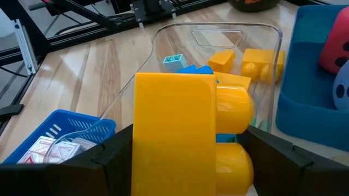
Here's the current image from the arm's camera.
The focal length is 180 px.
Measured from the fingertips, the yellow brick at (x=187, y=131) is 35 millimetres away.
